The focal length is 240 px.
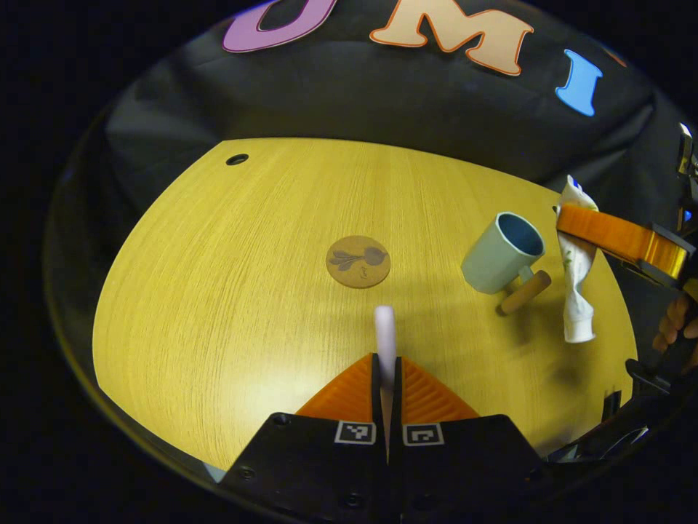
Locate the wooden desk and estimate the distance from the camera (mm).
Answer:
(215,290), 237 mm

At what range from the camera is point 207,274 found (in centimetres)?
24.8

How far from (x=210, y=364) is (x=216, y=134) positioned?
1.762ft

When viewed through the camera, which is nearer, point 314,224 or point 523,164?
point 314,224

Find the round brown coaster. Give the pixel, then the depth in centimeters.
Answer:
(358,262), 27.4 centimeters

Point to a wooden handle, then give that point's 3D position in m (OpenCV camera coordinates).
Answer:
(525,290), at (0.176, 0.033, 0.184)

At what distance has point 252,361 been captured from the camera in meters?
0.197

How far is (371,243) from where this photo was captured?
29.3cm

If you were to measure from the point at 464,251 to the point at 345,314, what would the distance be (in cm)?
19.3

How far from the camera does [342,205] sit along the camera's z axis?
0.333 m

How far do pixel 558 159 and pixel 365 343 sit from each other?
67.7 cm

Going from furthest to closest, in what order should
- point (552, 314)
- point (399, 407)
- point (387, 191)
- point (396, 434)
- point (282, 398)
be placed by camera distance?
point (387, 191) > point (552, 314) > point (282, 398) > point (399, 407) > point (396, 434)

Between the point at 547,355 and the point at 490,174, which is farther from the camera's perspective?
the point at 490,174

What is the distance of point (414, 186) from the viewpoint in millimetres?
378

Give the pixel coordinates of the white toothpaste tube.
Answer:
(576, 283)

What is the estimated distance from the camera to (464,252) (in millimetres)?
297

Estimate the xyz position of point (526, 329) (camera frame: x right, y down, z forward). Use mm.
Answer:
(223, 100, 224)

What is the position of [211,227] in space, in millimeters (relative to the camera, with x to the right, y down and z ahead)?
(-201, -55, 291)

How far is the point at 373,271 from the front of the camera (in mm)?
267

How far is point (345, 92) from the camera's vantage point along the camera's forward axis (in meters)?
0.330

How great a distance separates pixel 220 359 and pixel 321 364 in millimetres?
107

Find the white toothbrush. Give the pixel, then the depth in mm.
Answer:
[384,328], 137 mm

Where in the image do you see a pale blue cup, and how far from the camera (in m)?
(503, 251), 0.196 m
